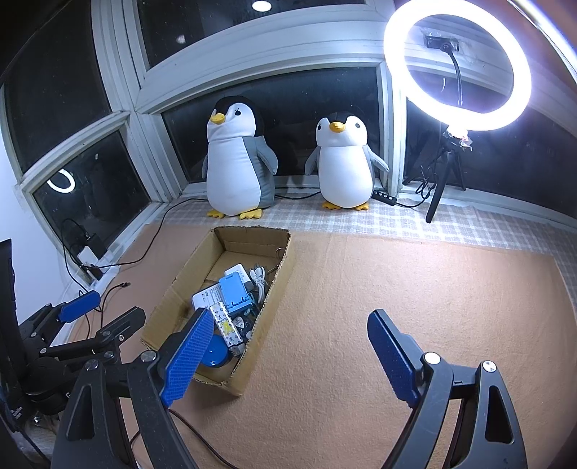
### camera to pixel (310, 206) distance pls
Approximately 20.7 in.

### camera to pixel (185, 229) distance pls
Approximately 21.7 in.

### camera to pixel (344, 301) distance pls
Approximately 12.9 in.

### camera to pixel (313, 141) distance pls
Approximately 20.4 in.

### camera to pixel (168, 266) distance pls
Approximately 18.0 in.

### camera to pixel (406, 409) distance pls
Approximately 7.6 in.

